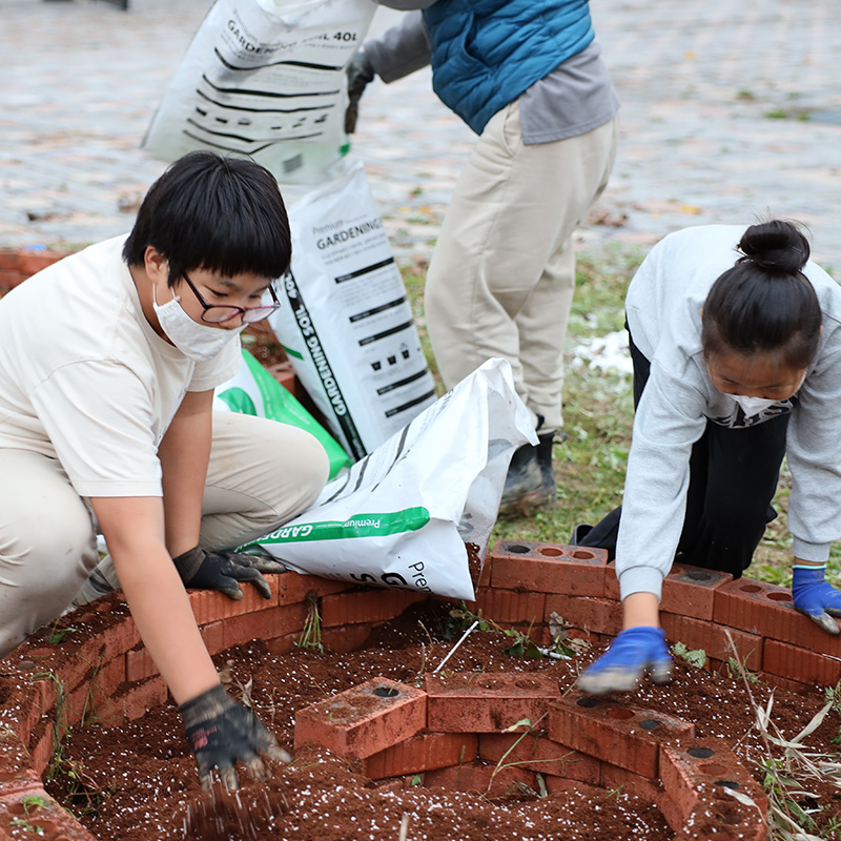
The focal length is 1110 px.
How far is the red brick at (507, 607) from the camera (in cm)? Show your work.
Opposite edges: (476, 603), (544, 610)
Physical size ≈ 15.6 cm
Size in pixels = sqrt((544 - 476)^2 + (610 - 603)^2) = 68 px
Depth = focal length * physical size / size in pixels = 1110 * 15.6 / 68 = 254.6 cm
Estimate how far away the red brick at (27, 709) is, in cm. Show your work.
Opposite edges: (48, 680), (16, 734)
Physical size ≈ 10.6 cm
Size in pixels = sqrt((48 - 16)^2 + (734 - 680)^2) = 63 px
Depth = focal length * physical size / size in pixels = 1110 * 10.6 / 63 = 186.8 cm
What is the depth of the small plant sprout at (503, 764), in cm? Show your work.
Opposite edges: (530, 719), (487, 792)
Physical size ≈ 16.0 cm
Size in pixels = sqrt((530 - 487)^2 + (792 - 719)^2) = 85 px
Depth = focal length * physical size / size in pixels = 1110 * 16.0 / 85 = 208.9 cm
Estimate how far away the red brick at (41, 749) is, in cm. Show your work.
Opposite edges: (49, 721), (40, 776)
Physical size ≈ 9.3 cm
Size in pixels = sqrt((49 - 40)^2 + (776 - 721)^2) = 56 px
Depth = focal length * physical size / size in pixels = 1110 * 9.3 / 56 = 184.3 cm
